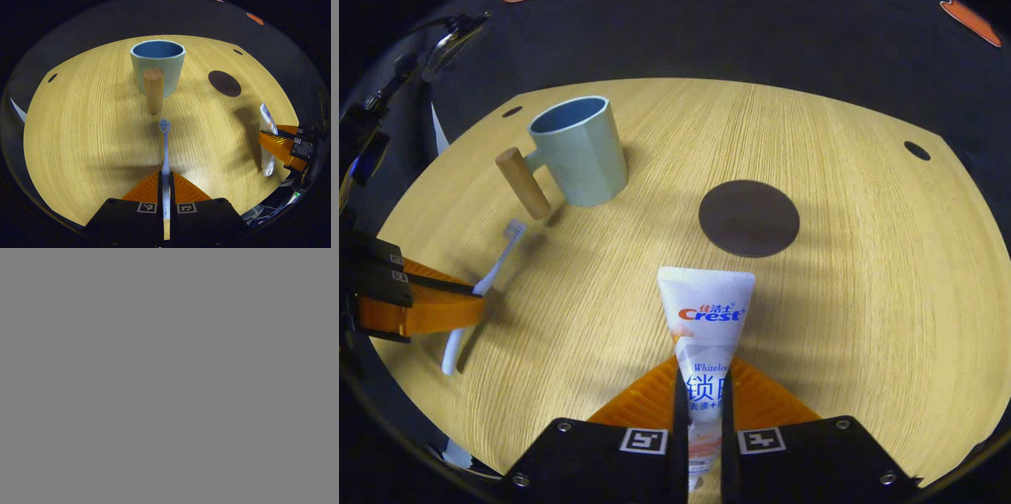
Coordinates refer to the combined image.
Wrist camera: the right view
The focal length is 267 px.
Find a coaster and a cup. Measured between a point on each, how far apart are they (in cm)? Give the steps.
Coaster: at (748, 218), depth ≈ 21.6 cm
Cup: at (579, 151), depth ≈ 18.0 cm
Gap across the image ≈ 14.6 cm
Depth gap = 21.6 - 18.0 = 3.6 cm
Total distance = sqrt(gap across the image^2 + depth gap^2) = sqrt(14.6^2 + 3.6^2) = 15.0 cm
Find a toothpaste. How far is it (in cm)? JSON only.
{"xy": [705, 331], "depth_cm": 11.7}
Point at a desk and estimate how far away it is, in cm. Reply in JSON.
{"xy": [873, 289], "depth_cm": 17.8}
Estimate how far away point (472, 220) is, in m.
0.229
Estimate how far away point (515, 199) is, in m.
0.242
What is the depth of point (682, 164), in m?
0.260
